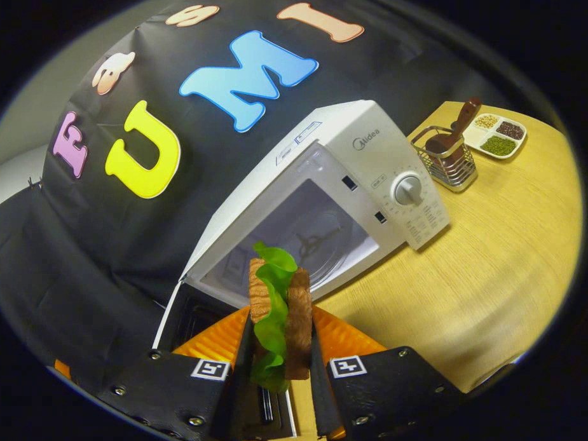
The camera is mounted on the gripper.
the surface at <171, 154> depth value: 19.7 inches
camera depth of the surface at <352, 138>: 7.1 inches
depth to the surface at <147, 256>: 25.6 inches
closest to lens, the surface at <234, 360> or the surface at <182, 205>: the surface at <234, 360>
the surface at <207, 171> z distance from camera: 21.4 inches
